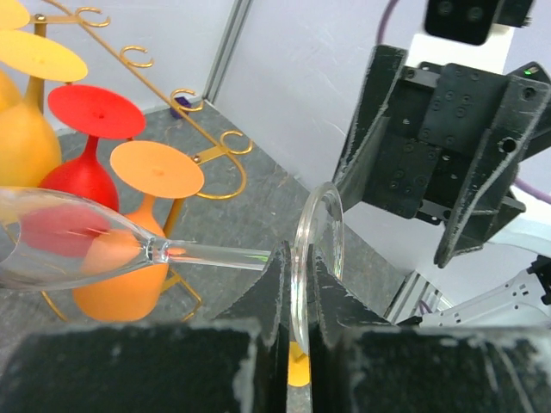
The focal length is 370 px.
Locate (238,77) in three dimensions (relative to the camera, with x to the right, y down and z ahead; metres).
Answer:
(-0.095, -0.340, 0.994)

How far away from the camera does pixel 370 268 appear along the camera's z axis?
85.7 cm

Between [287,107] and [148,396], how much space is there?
37.33 inches

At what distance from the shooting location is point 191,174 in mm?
334

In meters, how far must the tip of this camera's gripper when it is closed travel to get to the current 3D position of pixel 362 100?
0.116

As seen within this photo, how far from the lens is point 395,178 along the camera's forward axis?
239 mm

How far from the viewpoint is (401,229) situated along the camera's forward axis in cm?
87.8

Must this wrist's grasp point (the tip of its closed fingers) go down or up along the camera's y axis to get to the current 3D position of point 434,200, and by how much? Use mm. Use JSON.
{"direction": "up", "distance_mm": 23}

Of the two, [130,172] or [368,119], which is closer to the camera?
[368,119]

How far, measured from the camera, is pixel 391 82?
217mm

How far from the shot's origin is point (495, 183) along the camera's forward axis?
0.193 m

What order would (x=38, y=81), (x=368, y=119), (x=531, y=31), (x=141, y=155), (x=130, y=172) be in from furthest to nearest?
(x=531, y=31), (x=38, y=81), (x=141, y=155), (x=130, y=172), (x=368, y=119)

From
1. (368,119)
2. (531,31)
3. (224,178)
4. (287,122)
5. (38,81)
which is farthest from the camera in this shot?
(287,122)

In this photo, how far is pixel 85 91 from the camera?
0.347 meters

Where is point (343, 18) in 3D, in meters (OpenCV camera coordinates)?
(0.143, -0.398, 0.774)

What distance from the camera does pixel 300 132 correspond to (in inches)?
37.34

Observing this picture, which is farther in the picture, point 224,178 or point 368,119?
point 224,178

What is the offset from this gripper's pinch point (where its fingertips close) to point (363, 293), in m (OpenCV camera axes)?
(0.181, 0.171, 0.646)

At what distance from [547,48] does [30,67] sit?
0.731m

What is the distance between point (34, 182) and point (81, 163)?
6.6 cm

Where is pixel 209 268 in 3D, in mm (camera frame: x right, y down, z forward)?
(-118, 111, 686)

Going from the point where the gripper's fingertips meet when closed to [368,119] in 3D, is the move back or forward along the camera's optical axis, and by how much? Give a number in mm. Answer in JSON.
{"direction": "forward", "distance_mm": 63}

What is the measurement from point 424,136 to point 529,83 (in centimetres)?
6.2

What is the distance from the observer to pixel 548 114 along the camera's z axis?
0.254 meters

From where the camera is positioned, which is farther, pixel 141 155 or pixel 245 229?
pixel 245 229

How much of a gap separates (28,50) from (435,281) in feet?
2.908
